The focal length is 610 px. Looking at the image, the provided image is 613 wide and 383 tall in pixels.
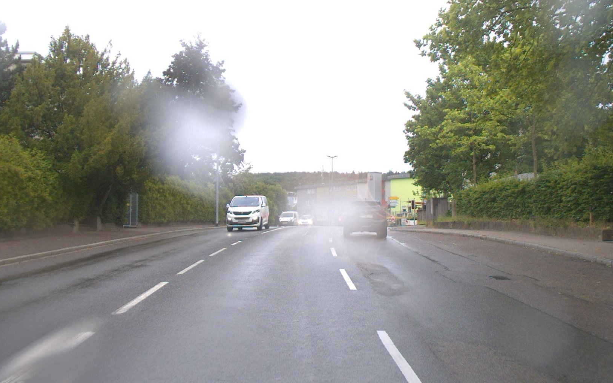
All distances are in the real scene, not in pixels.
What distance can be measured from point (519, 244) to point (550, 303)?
1180cm

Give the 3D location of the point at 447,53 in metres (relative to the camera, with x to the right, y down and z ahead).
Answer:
(3.81, -3.58, 16.53)

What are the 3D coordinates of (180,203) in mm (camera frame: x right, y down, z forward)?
(-8661, 818, 42063)

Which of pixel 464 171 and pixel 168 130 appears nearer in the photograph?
pixel 168 130

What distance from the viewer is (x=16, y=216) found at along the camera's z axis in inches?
824

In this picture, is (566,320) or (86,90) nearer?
(566,320)

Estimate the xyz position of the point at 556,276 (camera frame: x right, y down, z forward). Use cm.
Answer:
(503, 163, 1228)

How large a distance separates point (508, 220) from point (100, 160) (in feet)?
57.9

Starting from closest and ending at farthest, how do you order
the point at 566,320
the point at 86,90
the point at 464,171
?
the point at 566,320
the point at 86,90
the point at 464,171

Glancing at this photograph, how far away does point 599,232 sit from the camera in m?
19.6

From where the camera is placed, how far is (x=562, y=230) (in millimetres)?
22322

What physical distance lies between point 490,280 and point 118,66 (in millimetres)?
20593

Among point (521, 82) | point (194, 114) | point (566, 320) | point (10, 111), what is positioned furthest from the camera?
point (194, 114)

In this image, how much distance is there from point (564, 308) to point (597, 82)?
11.9 meters

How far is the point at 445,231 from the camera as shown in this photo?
29.1m

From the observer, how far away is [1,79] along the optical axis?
25772 millimetres

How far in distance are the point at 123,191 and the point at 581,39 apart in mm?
23212

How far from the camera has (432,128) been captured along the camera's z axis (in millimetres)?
39160

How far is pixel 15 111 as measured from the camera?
75.4 ft

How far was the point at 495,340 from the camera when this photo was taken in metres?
6.69

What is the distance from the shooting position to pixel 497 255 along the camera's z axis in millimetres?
16682

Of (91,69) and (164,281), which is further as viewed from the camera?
(91,69)

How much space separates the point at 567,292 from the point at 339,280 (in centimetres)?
388
